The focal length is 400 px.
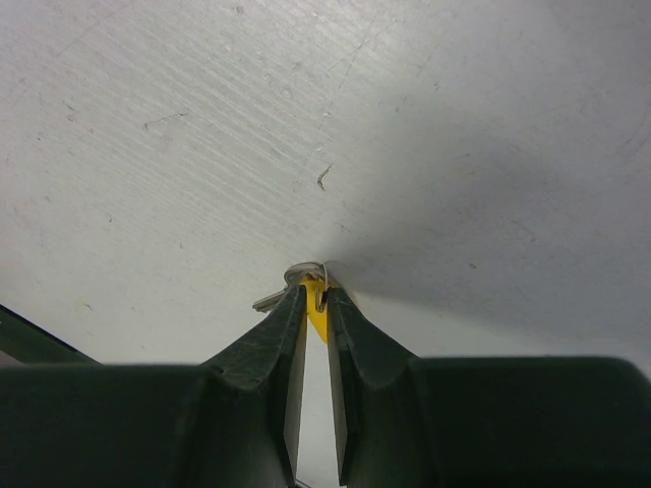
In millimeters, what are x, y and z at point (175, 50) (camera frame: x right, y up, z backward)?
(-42, 55, -114)

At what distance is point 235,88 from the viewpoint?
11.5 centimetres

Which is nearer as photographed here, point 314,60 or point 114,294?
point 314,60

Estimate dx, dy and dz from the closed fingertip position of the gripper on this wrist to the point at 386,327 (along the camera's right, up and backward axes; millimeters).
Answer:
(29, -17, -17)

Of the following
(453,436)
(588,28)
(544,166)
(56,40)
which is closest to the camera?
(453,436)

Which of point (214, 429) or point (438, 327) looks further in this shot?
point (438, 327)

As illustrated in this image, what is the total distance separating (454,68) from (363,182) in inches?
1.62

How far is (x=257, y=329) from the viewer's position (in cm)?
9.8

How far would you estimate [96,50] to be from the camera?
0.12 m

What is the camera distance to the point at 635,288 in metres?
0.11

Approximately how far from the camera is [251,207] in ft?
0.48

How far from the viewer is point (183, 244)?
7.03 inches

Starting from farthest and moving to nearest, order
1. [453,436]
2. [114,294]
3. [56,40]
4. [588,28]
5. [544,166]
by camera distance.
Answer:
[114,294] → [56,40] → [544,166] → [588,28] → [453,436]

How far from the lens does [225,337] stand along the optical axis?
225 mm

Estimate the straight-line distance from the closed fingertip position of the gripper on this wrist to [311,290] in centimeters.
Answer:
0.9

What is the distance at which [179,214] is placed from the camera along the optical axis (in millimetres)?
164

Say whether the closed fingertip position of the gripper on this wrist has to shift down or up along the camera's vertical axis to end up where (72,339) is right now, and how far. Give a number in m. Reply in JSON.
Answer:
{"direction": "down", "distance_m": 0.063}

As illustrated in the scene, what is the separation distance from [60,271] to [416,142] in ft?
0.80

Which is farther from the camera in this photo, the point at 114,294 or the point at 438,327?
the point at 114,294

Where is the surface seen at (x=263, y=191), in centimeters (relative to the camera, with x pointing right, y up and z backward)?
(-2.1, 1.8, -13.9)

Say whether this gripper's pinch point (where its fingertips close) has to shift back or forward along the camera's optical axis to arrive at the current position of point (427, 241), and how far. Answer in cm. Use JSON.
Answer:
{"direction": "back", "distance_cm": 2.2}

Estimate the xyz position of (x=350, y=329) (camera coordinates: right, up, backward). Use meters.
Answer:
(0.007, -0.021, -0.097)

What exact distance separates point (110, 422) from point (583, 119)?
0.336 feet

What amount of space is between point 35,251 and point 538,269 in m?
0.27

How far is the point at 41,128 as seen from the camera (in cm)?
16.0

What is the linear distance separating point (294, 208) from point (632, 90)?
95 millimetres
